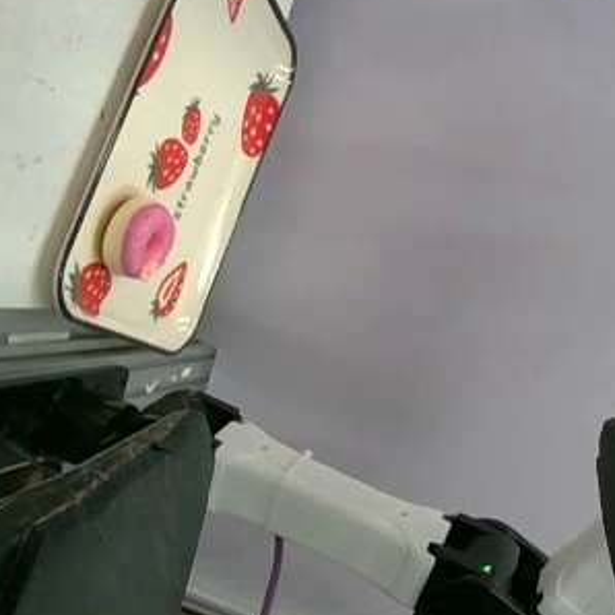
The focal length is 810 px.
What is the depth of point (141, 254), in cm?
65.4
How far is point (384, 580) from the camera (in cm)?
57.3
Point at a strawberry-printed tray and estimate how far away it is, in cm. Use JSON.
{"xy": [195, 124], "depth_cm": 73.3}
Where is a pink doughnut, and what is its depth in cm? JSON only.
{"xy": [141, 234], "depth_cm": 64.5}
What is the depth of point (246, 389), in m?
0.947
